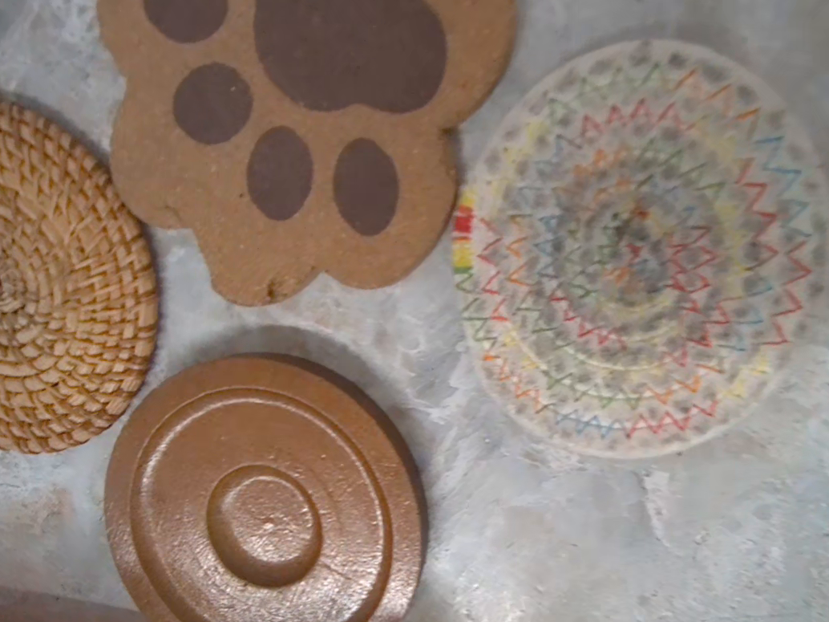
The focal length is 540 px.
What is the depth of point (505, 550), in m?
0.185
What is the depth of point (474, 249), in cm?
16.2
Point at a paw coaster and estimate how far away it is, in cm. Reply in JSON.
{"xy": [309, 5], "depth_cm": 15.5}
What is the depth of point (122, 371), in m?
0.183
